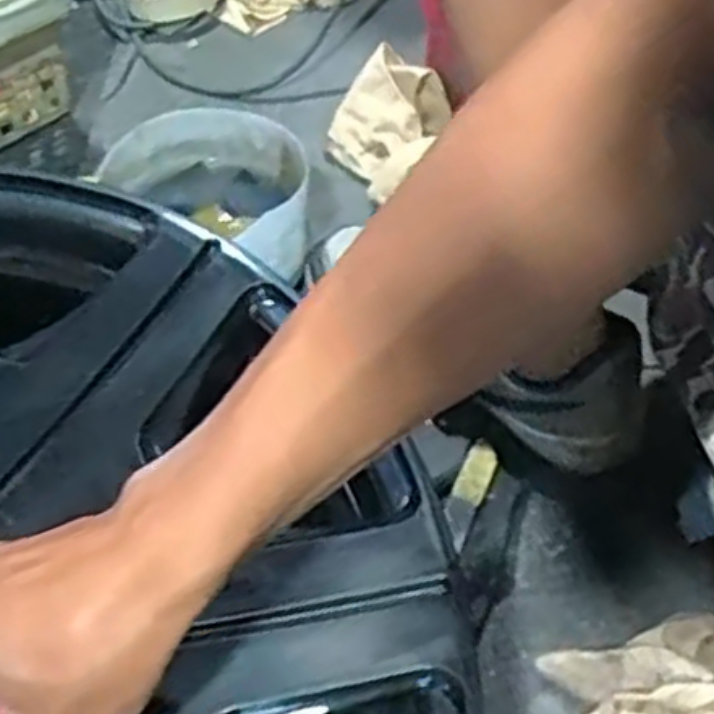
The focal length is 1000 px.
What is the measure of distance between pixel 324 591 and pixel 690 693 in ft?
0.902

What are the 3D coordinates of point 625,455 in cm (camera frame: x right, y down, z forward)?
(18.0, 6.6, 69.7)

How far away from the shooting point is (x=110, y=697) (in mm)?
314

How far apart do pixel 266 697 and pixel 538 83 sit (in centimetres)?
25.2

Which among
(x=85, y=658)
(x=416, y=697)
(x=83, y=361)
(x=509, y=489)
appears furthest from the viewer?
(x=509, y=489)

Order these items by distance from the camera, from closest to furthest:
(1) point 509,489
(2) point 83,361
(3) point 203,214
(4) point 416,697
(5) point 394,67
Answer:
(4) point 416,697 < (2) point 83,361 < (1) point 509,489 < (3) point 203,214 < (5) point 394,67

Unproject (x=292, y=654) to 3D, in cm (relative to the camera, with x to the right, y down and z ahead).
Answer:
(-2.7, 11.9, 40.3)

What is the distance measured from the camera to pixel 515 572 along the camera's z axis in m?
0.660

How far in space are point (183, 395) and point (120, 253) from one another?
0.101m

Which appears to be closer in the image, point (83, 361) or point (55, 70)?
point (83, 361)

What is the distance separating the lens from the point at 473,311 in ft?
1.011

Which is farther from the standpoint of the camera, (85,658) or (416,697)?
(416,697)

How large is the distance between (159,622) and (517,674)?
14.90 inches

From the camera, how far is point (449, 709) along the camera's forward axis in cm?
38.2

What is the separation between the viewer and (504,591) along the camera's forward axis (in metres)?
0.654

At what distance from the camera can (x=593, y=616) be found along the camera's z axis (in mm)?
655

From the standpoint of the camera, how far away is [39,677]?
12.11 inches

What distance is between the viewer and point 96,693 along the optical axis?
1.019ft

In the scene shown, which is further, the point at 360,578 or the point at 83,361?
the point at 83,361

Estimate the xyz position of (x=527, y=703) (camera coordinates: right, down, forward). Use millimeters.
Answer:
(101, 209, 624)

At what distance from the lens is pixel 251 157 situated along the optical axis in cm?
78.5

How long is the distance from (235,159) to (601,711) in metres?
0.476

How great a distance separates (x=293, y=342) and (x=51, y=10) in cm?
57.8
